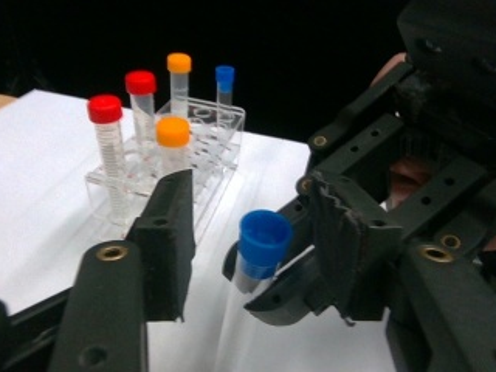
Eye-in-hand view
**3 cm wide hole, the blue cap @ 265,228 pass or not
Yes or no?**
Yes.

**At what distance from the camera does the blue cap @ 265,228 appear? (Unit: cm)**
Roughly 11.2 cm.

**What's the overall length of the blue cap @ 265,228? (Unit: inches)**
0.9 in or so.

